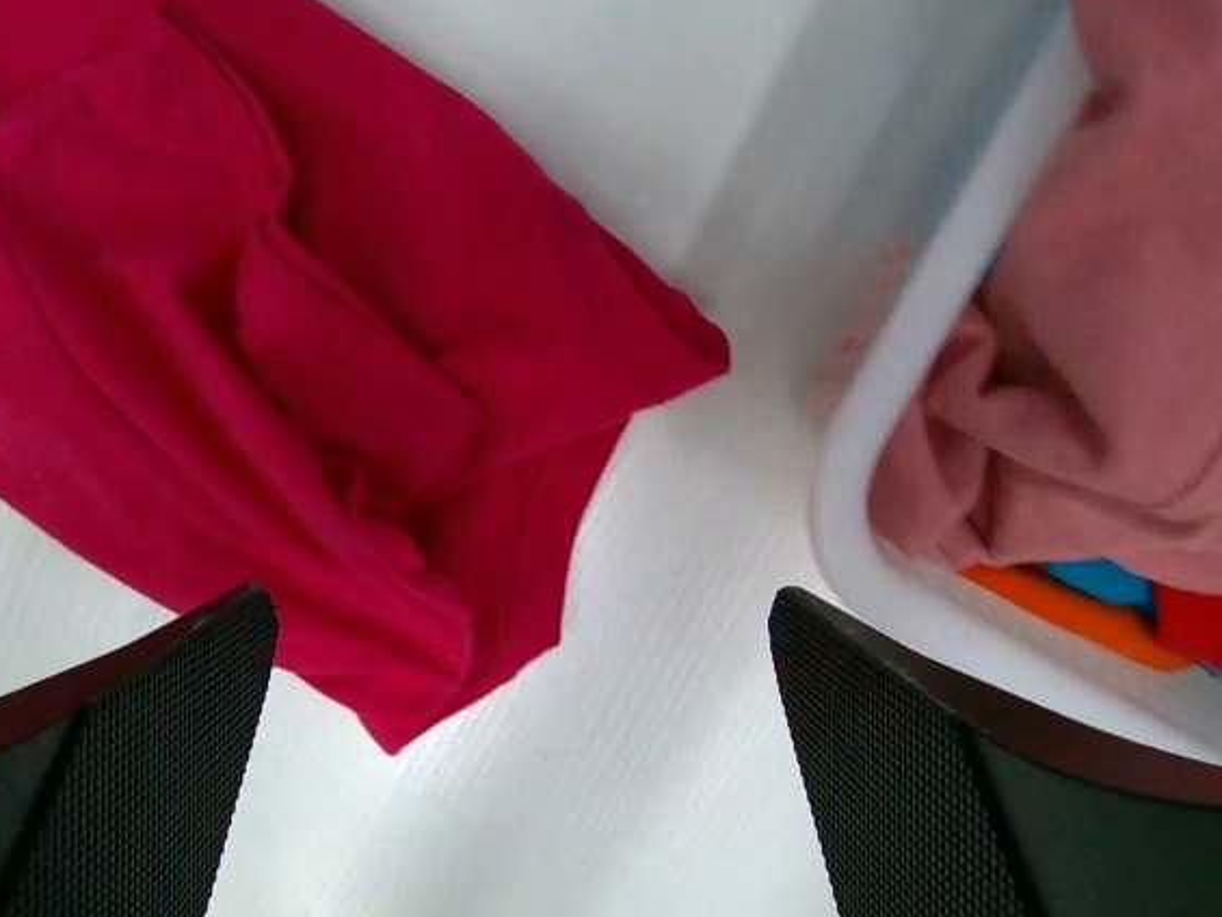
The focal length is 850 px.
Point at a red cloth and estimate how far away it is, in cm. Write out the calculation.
Pixel: (195, 269)
Edges: (56, 535), (375, 43)
Apparent size = sqrt((375 - 56)^2 + (535 - 43)^2) = 586 px
True size ≈ 17.6 cm
Distance from the camera = focal length * true size / apparent size = 850 * 17.6 / 586 = 25.5 cm
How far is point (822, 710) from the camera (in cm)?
12.5
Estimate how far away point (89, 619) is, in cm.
28.8
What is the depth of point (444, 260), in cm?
25.7
